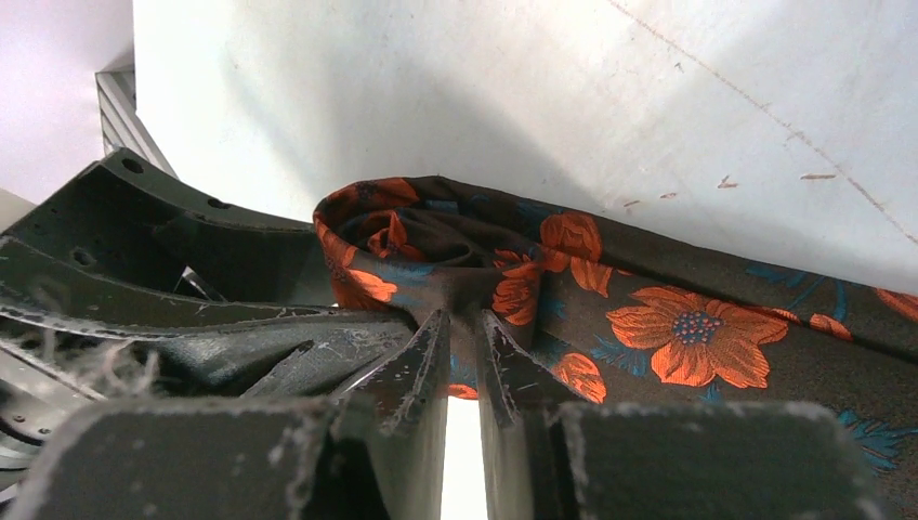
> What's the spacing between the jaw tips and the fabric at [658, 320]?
60 mm
